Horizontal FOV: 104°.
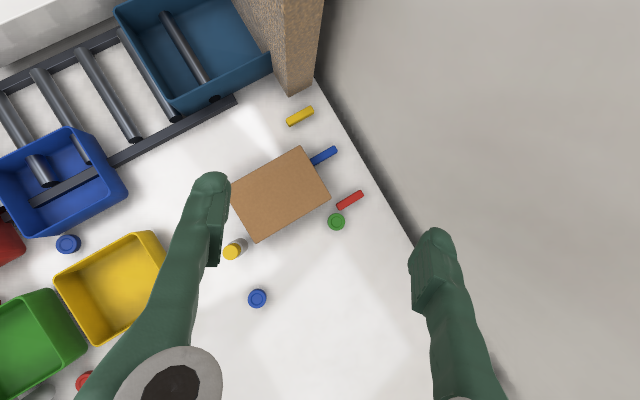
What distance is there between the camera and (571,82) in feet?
0.464

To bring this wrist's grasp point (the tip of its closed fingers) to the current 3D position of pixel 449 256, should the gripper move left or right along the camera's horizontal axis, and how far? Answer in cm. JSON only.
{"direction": "right", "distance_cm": 5.9}

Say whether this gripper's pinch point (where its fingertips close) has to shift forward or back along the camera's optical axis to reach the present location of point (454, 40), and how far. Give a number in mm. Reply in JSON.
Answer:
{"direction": "forward", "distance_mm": 56}

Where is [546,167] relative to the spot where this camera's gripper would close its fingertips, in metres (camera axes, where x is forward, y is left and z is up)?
(0.045, -0.161, 0.036)

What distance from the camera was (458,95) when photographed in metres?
0.215

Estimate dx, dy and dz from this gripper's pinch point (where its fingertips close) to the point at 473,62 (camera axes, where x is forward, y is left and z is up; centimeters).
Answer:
(5.2, -11.2, 11.5)

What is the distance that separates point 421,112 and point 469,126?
61 mm

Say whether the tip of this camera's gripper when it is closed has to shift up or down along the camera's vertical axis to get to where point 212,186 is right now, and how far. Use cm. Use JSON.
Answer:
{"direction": "up", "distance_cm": 1.8}

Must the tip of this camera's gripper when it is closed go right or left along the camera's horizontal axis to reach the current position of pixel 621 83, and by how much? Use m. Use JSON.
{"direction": "right", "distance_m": 0.147}

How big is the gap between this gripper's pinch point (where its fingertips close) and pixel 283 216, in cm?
25.9

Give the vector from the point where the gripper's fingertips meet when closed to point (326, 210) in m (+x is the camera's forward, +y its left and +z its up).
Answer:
(0.305, -0.008, -0.006)

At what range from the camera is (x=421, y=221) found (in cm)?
41.7

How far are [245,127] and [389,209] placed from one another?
29.2 cm

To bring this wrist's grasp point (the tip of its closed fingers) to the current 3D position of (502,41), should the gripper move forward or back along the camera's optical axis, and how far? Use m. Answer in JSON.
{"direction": "forward", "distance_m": 0.027}

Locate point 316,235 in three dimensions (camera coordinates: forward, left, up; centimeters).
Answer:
(43.6, 0.6, -6.2)

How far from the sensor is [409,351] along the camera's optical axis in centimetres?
44.6

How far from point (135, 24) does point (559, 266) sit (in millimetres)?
628

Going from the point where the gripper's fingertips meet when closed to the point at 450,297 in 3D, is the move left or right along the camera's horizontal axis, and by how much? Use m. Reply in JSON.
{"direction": "right", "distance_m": 0.046}

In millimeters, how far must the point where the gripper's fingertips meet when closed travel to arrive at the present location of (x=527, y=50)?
162

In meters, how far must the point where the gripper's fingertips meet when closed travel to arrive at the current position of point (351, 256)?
0.323
